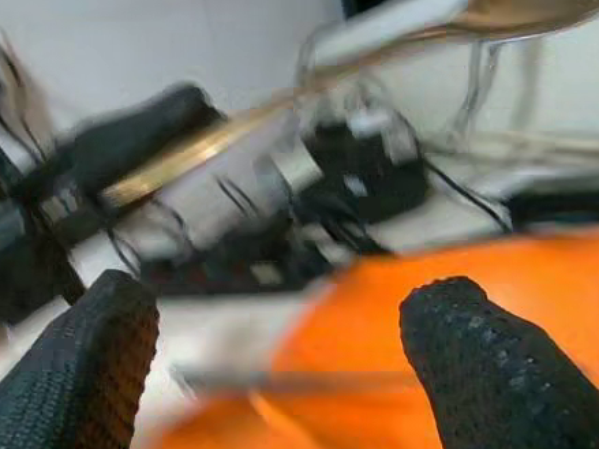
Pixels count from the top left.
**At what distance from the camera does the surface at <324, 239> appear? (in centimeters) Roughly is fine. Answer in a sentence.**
The estimated depth of the surface at <324, 239> from the camera is 60 cm.

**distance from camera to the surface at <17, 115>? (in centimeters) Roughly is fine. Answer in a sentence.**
From the viewpoint of this photo, the surface at <17, 115> is 66 cm away.

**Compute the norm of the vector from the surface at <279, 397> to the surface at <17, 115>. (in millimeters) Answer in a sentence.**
The segment joining the surface at <279, 397> and the surface at <17, 115> has a length of 600 mm.

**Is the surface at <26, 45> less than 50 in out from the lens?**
yes

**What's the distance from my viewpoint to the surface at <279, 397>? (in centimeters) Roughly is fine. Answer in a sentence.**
The surface at <279, 397> lies at roughly 21 cm from the camera.

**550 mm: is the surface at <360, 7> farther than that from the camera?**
yes

